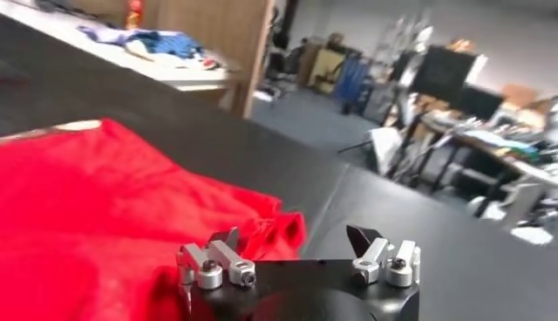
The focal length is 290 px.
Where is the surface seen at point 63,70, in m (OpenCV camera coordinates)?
(-0.413, -0.181, 0.539)

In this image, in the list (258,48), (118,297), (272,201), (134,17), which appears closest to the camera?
(118,297)

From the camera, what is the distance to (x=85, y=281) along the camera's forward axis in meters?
0.156

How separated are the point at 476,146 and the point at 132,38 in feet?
5.646

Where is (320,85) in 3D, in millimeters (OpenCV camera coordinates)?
(1026, -2067, 7386)

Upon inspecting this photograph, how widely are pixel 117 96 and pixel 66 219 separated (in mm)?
367

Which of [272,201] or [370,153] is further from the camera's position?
[370,153]

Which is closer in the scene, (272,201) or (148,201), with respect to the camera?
(148,201)

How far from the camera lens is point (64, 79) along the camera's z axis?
1.624 ft

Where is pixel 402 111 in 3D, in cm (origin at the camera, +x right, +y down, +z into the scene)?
(149.7, -66.6, 351.5)

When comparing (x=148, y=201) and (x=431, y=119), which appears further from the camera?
(x=431, y=119)

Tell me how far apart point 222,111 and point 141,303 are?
49.2cm

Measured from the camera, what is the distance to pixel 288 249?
23.4 cm

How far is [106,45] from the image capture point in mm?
873

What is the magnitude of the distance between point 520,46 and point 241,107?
7154 millimetres

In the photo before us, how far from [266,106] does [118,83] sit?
386.8 cm

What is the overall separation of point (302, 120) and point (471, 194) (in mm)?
2402

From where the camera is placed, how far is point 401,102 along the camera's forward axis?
3.461 m

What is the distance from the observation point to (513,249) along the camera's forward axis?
42.9cm

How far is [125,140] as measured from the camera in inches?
11.39

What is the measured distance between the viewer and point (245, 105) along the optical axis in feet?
3.537

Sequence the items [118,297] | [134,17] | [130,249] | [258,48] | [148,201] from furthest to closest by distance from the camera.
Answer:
[134,17], [258,48], [148,201], [130,249], [118,297]

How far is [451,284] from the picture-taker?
30.6 centimetres
